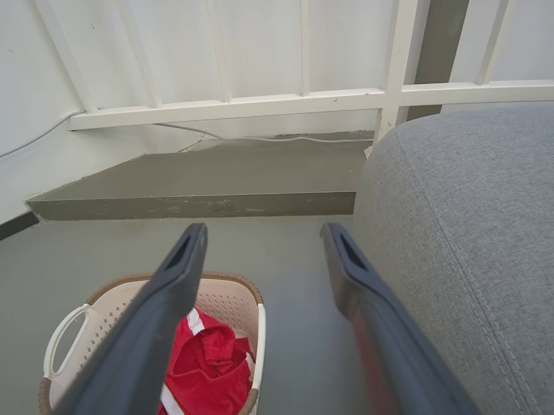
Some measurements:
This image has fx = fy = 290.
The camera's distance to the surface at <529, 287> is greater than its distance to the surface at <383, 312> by one hundred thirty millimetres.
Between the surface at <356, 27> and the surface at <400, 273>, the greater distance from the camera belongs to the surface at <356, 27>.
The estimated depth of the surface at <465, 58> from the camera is eight hundred twenty-seven millimetres.
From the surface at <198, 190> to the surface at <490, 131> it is six hundred thirty millimetres.
